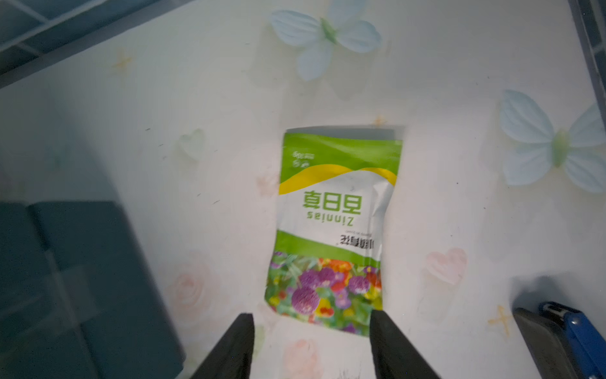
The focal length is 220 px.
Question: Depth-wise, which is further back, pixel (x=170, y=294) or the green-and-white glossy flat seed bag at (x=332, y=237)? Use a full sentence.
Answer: Out of pixel (x=170, y=294) and the green-and-white glossy flat seed bag at (x=332, y=237), the one further from the camera is pixel (x=170, y=294).

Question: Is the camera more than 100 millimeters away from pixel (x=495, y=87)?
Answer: yep

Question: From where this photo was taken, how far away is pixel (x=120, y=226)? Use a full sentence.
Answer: Pixel (x=120, y=226) lies at roughly 267 millimeters from the camera.

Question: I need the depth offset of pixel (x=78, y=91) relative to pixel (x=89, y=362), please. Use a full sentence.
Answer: The extra depth of pixel (x=78, y=91) over pixel (x=89, y=362) is 115 millimeters.

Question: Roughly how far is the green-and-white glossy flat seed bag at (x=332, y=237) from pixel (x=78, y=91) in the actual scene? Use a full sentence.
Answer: The 3D distance between the green-and-white glossy flat seed bag at (x=332, y=237) and pixel (x=78, y=91) comes to 379 millimeters.

